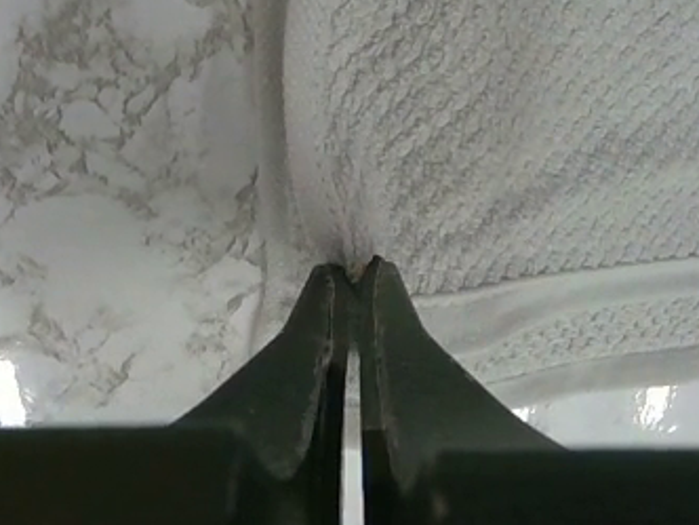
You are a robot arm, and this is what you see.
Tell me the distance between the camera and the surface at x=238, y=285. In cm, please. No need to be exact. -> Approx. 17 centimetres.
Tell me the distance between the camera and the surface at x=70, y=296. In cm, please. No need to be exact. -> Approx. 16 centimetres.
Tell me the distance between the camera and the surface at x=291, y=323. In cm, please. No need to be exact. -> Approx. 11 centimetres.
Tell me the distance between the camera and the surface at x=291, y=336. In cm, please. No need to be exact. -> Approx. 11 centimetres.
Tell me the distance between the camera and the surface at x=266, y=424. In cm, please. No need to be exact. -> Approx. 8 centimetres.
